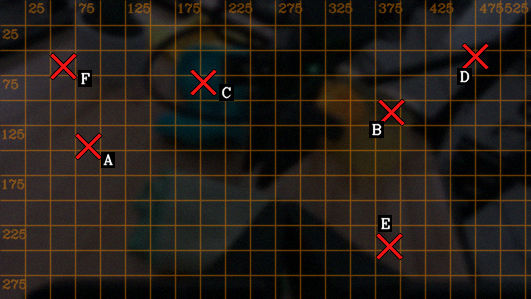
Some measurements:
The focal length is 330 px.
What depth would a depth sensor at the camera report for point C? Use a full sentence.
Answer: Point C is at a depth of 49.3 centimeters.
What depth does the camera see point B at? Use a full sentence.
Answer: Point B sits 66.7 centimeters from the camera.
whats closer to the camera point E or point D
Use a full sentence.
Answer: Looking at point E and point D, the camera sits closer to point E.
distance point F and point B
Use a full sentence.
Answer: Point F and point B are 58.6 centimeters apart.
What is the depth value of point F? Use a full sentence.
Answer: Along the camera's viewing axis, point F is 46.4 centimeters out.
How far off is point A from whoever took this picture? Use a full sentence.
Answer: Relative to the camera, point A sits at a depth of 38.2 centimeters.
